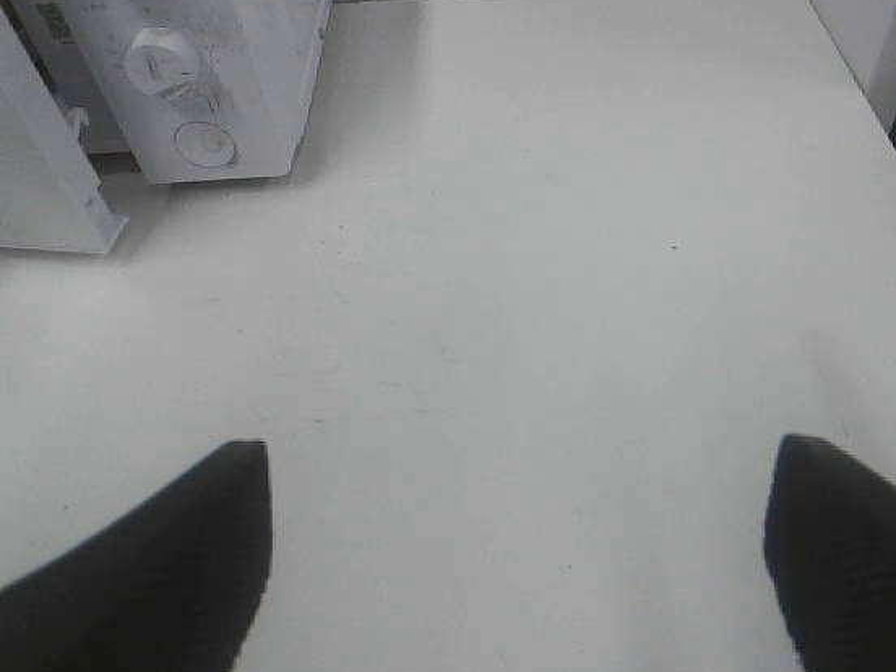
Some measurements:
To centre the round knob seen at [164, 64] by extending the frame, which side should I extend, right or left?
left
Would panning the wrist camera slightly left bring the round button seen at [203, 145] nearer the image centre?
yes
